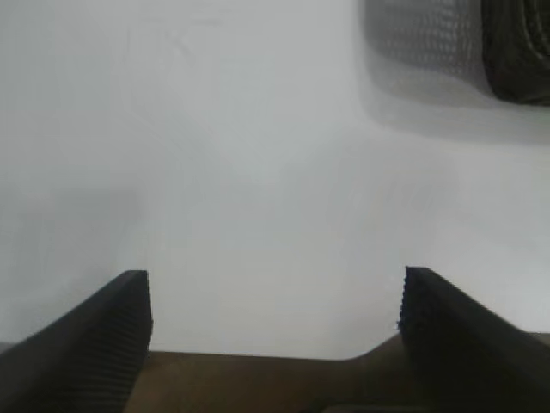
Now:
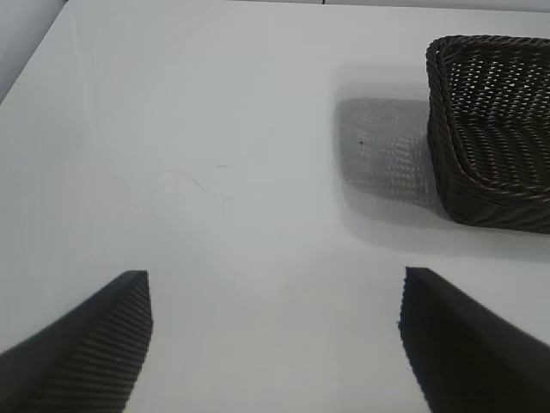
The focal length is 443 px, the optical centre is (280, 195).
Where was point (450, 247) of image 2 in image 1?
[489, 132]
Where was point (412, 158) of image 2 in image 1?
[455, 9]
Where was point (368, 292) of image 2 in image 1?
[386, 188]
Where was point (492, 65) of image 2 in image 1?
out of view
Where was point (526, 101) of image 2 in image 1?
out of view
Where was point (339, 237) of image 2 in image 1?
[356, 118]
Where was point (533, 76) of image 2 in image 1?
out of view
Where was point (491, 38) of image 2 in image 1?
out of view
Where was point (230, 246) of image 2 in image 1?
[226, 130]
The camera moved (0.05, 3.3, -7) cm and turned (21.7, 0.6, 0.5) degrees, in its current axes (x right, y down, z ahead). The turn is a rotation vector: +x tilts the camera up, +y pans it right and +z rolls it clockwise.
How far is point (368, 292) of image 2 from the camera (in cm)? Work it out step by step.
In image 1: (386, 188)
Lens distortion: small
With the camera's turn undone = (386, 188) rotated by (-21.7, -0.6, -0.5) degrees = (389, 362)
Shift in y = 362 - 292 = 70 px
Pixels from centre = 362 - 195 = 167 px
Depth = (focal length * move down - pixels from centre * move ahead) / shift = (443 * 3.3 - 167 * (-7)) / 70 = (1461.9 - (-1169)) / 70 = 2630.9 / 70 = 37.6 cm
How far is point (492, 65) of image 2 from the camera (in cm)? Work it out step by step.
In image 1: out of view, so can't triangulate
Estimated depth ≈ 44.8 cm
